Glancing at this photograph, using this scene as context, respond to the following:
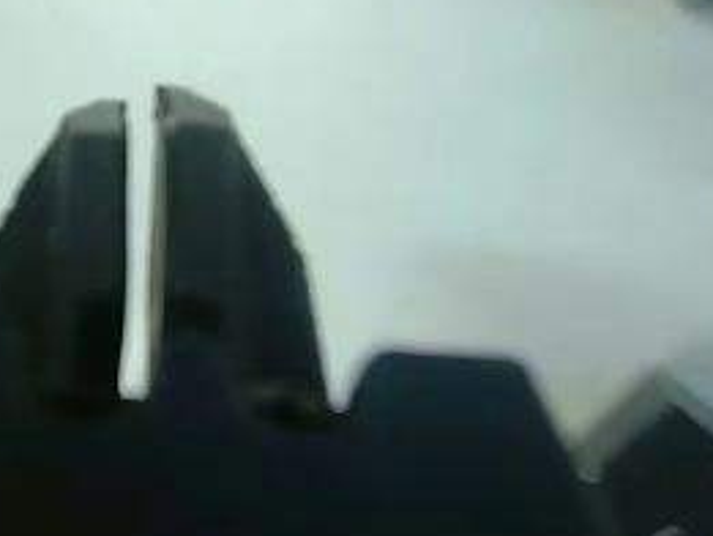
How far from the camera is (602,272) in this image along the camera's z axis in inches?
8.21

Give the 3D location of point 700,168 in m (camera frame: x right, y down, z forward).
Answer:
(0.073, -0.023, 0.202)

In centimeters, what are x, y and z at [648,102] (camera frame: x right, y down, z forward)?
(6.4, -3.8, 20.2)

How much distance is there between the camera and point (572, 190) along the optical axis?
0.681 feet

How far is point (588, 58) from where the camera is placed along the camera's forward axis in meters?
0.203

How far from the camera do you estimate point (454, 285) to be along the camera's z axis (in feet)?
0.710

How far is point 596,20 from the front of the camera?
202 mm

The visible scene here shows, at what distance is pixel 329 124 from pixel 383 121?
0.014m

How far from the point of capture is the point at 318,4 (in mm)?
215

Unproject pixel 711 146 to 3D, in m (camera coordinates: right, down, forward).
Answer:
(0.075, -0.027, 0.201)

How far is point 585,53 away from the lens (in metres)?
0.203

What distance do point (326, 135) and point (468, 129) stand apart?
35 mm

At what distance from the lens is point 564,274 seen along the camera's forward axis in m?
0.211

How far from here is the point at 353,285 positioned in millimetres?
222
